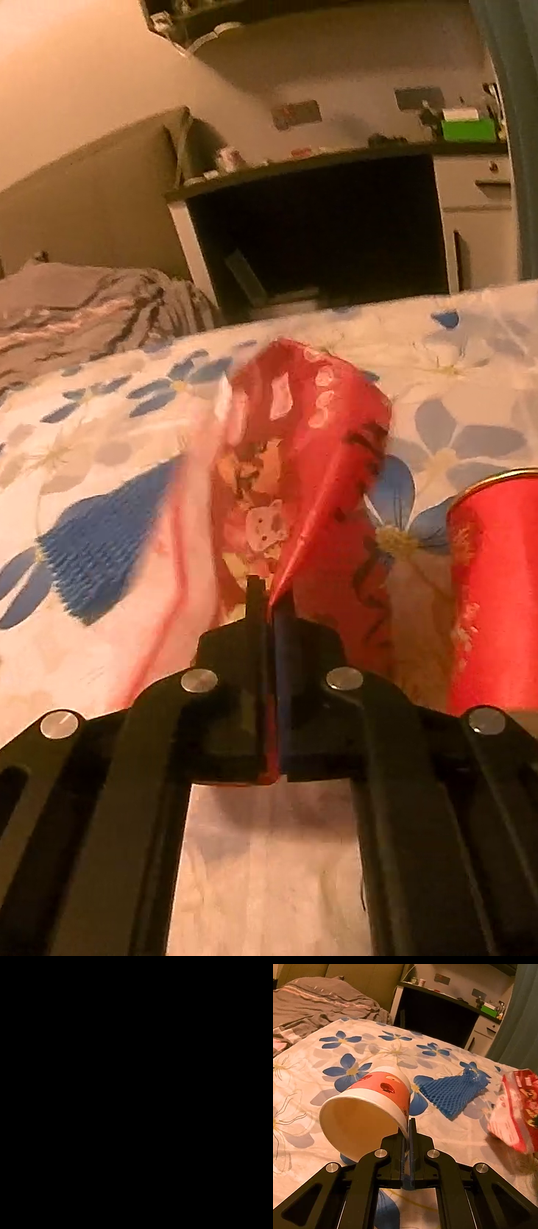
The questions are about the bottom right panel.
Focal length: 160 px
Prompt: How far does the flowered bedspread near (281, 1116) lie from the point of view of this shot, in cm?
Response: 14.4

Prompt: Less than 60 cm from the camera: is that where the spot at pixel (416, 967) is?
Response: No.

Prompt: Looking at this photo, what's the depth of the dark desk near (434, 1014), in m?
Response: 1.310

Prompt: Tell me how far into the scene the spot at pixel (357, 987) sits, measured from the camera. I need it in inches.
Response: 47.0

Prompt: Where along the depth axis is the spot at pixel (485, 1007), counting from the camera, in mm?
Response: 1245

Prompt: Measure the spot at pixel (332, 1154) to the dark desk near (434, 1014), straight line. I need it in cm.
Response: 147.8

